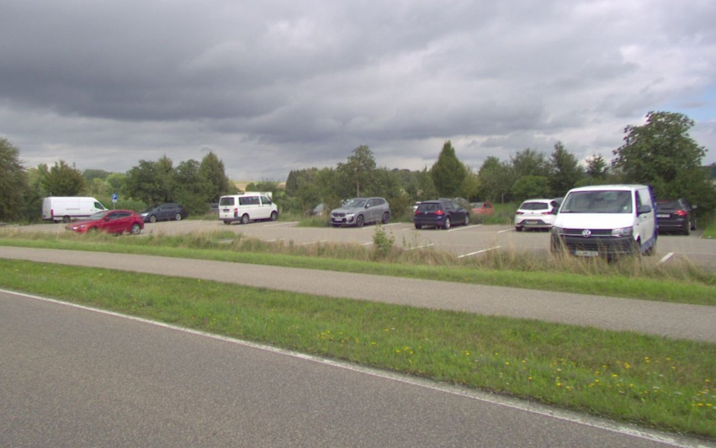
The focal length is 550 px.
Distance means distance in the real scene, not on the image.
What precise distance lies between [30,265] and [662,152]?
2753 centimetres

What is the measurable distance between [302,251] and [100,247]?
8202 mm

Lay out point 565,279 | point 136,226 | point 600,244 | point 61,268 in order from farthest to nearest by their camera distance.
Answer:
1. point 136,226
2. point 61,268
3. point 600,244
4. point 565,279

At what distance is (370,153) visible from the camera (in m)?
36.4

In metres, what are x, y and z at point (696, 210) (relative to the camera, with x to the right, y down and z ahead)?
(15.07, -0.62, 26.50)

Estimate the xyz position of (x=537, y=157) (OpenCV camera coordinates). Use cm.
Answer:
(1834, -673, 5891)

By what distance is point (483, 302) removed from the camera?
9.61 meters

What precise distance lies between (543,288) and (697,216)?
19.5 meters

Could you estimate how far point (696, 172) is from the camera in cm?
2659

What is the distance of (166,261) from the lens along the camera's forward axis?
16.3 metres

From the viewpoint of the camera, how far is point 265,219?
38.7 m

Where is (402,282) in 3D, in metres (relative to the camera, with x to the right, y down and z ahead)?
(0.90, 1.19, 11.86)

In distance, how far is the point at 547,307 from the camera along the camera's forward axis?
9.05 m

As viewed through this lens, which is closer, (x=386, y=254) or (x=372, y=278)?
(x=372, y=278)

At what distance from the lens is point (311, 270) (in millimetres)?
13745

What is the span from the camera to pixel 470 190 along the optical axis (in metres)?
63.0

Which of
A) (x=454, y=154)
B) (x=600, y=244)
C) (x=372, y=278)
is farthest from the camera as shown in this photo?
(x=454, y=154)

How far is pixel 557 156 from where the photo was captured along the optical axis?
5537cm

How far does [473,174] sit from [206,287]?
53930 millimetres

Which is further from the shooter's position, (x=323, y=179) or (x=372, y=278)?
(x=323, y=179)

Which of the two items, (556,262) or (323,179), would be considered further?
(323,179)

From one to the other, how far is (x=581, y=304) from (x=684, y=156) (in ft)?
76.0

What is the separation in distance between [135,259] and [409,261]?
8571mm
